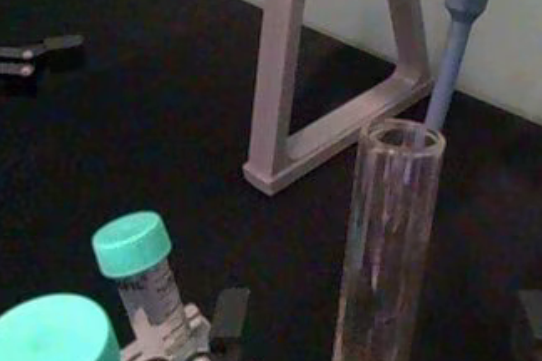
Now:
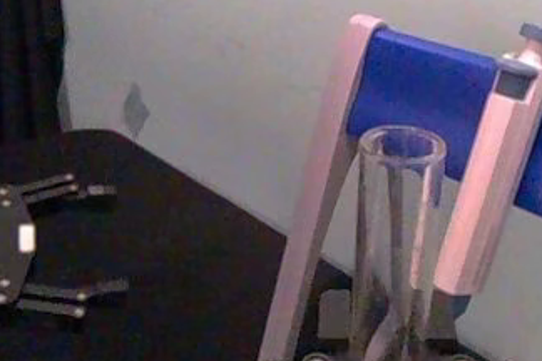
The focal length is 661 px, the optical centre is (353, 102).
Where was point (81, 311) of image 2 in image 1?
[28, 69]
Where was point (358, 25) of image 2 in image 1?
out of view
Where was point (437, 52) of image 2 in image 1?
out of view
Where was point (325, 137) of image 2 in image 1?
out of view
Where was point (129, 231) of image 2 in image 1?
[107, 26]
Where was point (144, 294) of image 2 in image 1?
[127, 83]
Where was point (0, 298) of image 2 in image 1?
out of view
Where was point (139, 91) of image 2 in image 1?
out of view
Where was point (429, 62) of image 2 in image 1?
out of view
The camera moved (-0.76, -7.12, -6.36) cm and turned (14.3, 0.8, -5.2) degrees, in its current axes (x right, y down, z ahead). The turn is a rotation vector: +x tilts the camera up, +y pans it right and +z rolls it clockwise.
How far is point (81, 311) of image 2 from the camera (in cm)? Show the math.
Same point in image 1: (28, 69)
Lens distortion: small
With the camera's turn undone = (28, 69) rotated by (-14.3, -0.8, 5.2) degrees = (9, 205)
Disparity in y = 205 - 311 = -106 px
Pixels from centre = 205 - 102 = 103 px
Depth = (focal length · move down - pixels from centre · move ahead) / disparity = (661 · (-7.12) - 103 · (-6.36)) / (-106) = (-4706.32 - (-655.08)) / (-106) = -4051.24 / (-106) = 38.2 cm
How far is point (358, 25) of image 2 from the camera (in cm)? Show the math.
Same point in image 1: out of view, so can't triangulate
Depth ≈ 41.0 cm
